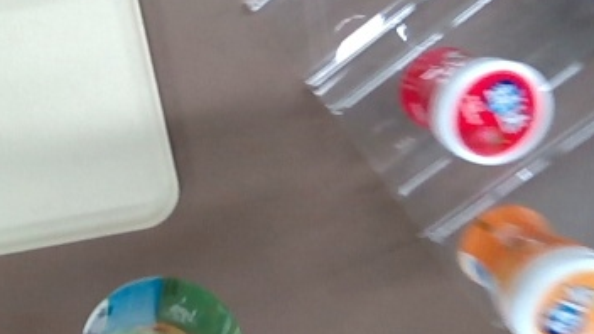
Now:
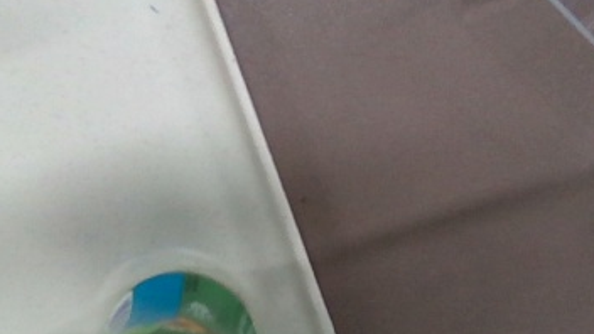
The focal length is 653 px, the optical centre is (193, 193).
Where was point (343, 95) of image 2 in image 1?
[187, 44]
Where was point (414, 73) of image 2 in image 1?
[217, 40]
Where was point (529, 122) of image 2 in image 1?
[261, 69]
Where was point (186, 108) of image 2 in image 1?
[121, 39]
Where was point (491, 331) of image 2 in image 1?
[236, 155]
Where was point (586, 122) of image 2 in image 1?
[284, 72]
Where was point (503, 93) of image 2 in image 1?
[253, 55]
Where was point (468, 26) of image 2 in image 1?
[241, 24]
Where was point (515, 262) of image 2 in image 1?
[249, 127]
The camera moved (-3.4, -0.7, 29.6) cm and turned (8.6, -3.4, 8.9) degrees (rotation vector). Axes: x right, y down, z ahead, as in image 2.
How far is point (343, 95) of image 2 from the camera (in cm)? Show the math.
In image 1: (187, 44)
Lens distortion: small
With the camera's turn undone = (187, 44) rotated by (-8.6, 3.4, -8.9) degrees = (210, 144)
Parallax in x = 210 - 343 = -133 px
Pixels from centre = 210 - 193 = 17 px
Depth = (focal length × move right - pixels from centre × move ahead) / parallax = (653 × (-3.4) - 17 × 29.6) / (-133) = (-2220.2 - 503.2) / (-133) = -2723.4 / (-133) = 20.5 cm
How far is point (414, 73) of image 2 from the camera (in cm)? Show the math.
In image 1: (217, 40)
Lens distortion: small
With the camera's turn undone = (217, 40) rotated by (-8.6, 3.4, -8.9) degrees = (239, 135)
Parallax in x = 239 - 414 = -175 px
Pixels from centre = 239 - 193 = 46 px
Depth = (focal length × move right - pixels from centre × move ahead) / parallax = (653 × (-3.4) - 46 × 29.6) / (-175) = (-2220.2 - 1361.6) / (-175) = -3581.8 / (-175) = 20.5 cm
